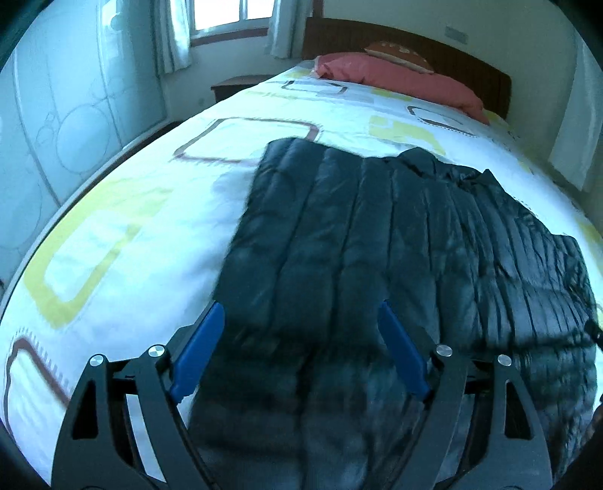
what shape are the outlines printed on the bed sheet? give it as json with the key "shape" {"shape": "rounded rectangle"}
pixel (x=285, y=279) vs the nightstand @ (x=241, y=83), which is further away the nightstand @ (x=241, y=83)
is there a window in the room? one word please yes
Tell me the distance from the viewpoint to the bed cover @ (x=132, y=234). approx. 21.0 centimeters
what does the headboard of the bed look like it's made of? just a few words dark brown wood
Can you tell how far pixel (x=436, y=242) is from the camera? approx. 16.8 centimeters
